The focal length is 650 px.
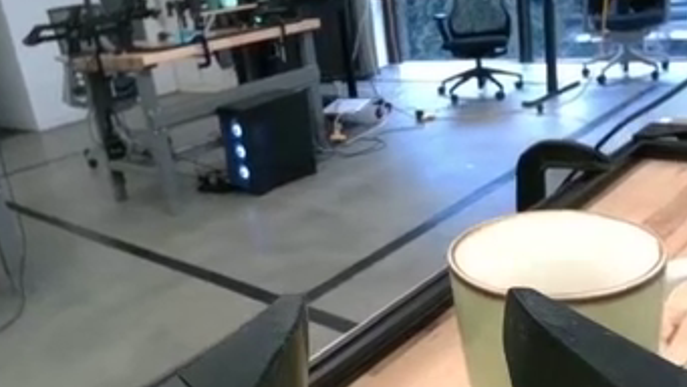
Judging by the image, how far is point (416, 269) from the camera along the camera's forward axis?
7.833 feet

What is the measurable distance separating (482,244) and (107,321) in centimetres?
225.3

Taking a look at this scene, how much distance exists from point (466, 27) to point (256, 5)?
2016 millimetres

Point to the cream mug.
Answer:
[494, 365]

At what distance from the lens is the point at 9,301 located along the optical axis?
2579mm

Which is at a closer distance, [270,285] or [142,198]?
[270,285]

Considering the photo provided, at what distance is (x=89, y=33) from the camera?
326.2 centimetres

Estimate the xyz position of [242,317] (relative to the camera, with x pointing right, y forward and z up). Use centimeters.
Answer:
(-34.5, 222.6, -42.4)

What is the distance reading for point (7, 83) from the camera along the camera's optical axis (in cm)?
504.3

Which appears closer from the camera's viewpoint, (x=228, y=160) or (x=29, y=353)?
(x=29, y=353)

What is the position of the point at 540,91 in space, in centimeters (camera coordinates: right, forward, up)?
(143.4, 475.4, 73.8)

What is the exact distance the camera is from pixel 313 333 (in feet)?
6.759

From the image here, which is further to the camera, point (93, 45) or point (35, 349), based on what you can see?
point (93, 45)

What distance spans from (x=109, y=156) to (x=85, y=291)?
1.188 m

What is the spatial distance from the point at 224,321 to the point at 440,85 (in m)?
3.344

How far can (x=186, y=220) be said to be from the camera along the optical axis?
10.596 ft

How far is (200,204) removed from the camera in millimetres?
3441

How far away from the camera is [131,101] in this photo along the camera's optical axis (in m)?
3.537
